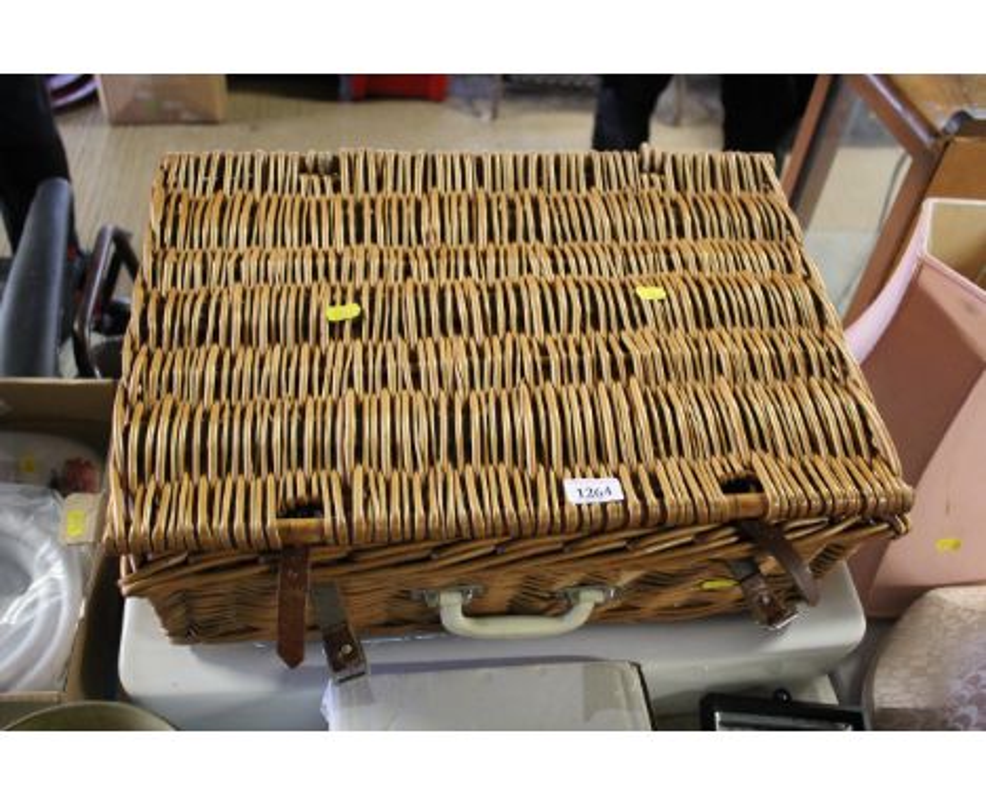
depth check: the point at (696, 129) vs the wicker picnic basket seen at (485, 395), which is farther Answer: The point at (696, 129) is further away.
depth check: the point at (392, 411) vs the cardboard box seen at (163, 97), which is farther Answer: The cardboard box seen at (163, 97) is further away.
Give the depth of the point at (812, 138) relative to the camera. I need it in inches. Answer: That's 58.0 inches.
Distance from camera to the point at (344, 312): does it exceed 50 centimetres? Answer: Yes.
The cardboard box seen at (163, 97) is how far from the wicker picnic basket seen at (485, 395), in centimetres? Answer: approx 151.4 centimetres
